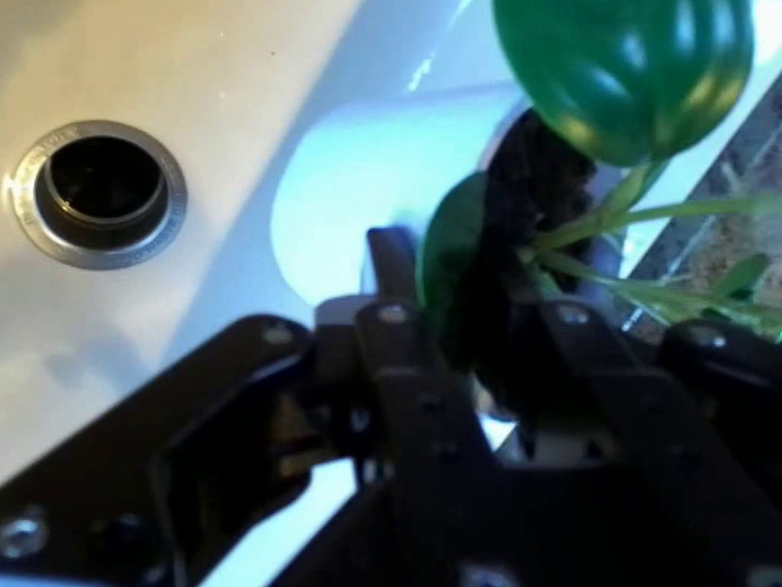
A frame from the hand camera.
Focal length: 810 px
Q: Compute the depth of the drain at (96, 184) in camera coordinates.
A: 55 centimetres
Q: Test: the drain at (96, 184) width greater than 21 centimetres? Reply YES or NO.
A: NO
